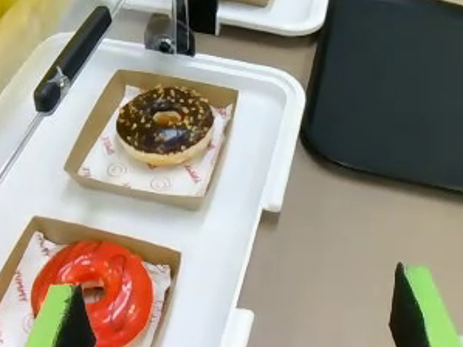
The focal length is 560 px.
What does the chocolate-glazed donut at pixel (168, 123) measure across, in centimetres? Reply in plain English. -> The physical width of the chocolate-glazed donut at pixel (168, 123) comes out to 8.9 cm.
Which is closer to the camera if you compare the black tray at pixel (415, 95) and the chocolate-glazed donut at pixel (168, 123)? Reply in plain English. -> Of the black tray at pixel (415, 95) and the chocolate-glazed donut at pixel (168, 123), the one in front from the camera's view is the chocolate-glazed donut.
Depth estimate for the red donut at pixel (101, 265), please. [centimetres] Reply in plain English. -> The red donut at pixel (101, 265) sits 40.5 cm from the camera.
